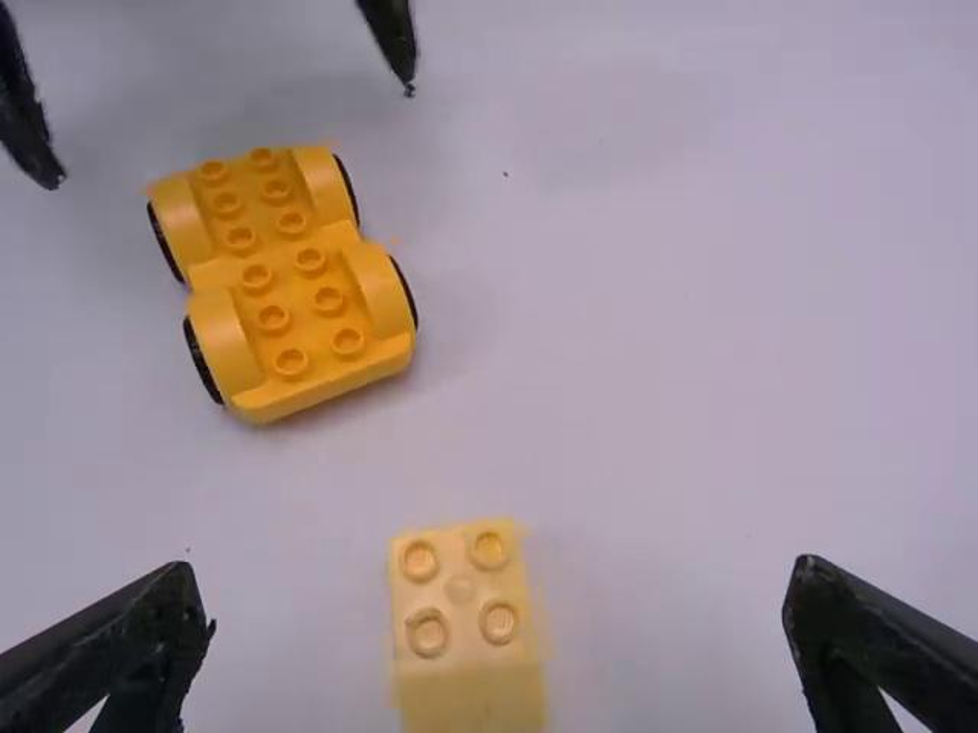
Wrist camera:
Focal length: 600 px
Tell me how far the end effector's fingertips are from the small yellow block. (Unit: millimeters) roughly 39 mm
